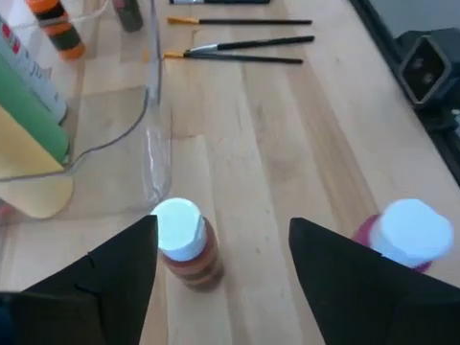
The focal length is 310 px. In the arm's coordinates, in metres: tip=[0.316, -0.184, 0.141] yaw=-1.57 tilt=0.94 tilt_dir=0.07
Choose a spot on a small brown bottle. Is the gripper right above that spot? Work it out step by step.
Small brown bottle: at (188, 240)
Where the gripper would land: (227, 306)
Error right in the picture: about -0.017 m
Error up in the picture: about 0.011 m
Picture right, in the arm's axes = (cos(yaw), sin(yaw)) = (cos(-1.57), sin(-1.57)) = (0.001, -1.000)
Picture up, in the arm's axes = (-sin(yaw), cos(yaw)) = (1.000, 0.001)
Move = error right * picture right + error up * picture up = -0.017 * (0.001, -1.000) + 0.011 * (1.000, 0.001) = (0.011, 0.017) m
Target = tip + move = (0.316, -0.184) + (0.011, 0.017) = (0.327, -0.167) m
Distance to move = sqrt(0.011^2 + 0.017^2) = 0.02025 m
Lined up (within 0.02 m)? 0.02025 >= 0.02, so no
